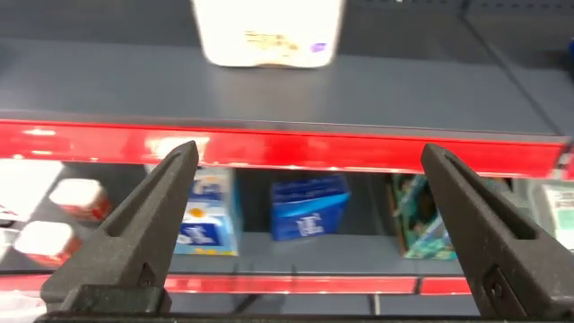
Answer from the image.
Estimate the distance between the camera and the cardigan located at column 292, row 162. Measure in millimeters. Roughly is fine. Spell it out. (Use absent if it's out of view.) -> absent
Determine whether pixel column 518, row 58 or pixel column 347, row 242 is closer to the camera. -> Pixel column 518, row 58
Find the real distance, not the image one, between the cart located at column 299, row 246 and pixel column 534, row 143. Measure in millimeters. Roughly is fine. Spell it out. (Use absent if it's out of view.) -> absent
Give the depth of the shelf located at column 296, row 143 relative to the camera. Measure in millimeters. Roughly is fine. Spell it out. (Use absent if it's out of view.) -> Two hundred eighty-five millimetres
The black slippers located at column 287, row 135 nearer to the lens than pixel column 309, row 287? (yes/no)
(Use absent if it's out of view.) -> absent
